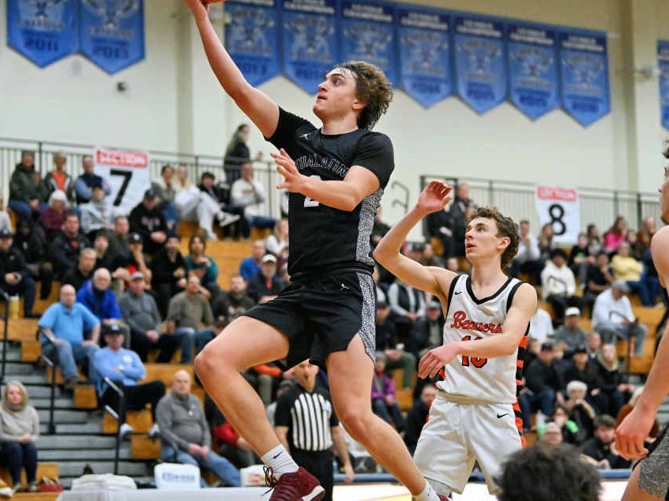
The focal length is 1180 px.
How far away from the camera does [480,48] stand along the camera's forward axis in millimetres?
24325

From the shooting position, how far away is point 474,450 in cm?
632

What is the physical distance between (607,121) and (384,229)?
8.84 metres

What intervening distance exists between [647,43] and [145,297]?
14.8m

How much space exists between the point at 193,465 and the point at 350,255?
7313mm

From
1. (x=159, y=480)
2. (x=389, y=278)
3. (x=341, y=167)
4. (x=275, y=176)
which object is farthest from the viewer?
(x=275, y=176)

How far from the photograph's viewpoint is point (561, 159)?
25.1 metres

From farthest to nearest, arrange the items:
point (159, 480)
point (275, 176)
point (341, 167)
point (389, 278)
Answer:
point (275, 176)
point (389, 278)
point (159, 480)
point (341, 167)

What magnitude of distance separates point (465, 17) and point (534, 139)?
2.98m

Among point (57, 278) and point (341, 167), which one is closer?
point (341, 167)

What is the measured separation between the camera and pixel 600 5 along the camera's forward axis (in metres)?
25.6

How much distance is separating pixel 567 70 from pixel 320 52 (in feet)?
19.1

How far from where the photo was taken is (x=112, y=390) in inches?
542

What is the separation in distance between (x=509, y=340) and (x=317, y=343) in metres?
1.23

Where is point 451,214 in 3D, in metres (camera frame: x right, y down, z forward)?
(2.03, -0.63, 20.38)

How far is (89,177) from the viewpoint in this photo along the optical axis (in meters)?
18.3

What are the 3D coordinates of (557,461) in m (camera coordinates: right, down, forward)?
(0.55, 0.52, 2.92)

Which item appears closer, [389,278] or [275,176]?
[389,278]

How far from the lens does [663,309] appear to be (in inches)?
817

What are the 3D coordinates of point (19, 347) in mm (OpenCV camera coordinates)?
(-4009, 1236, 15086)

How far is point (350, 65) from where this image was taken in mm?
5810

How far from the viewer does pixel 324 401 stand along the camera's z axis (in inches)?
412
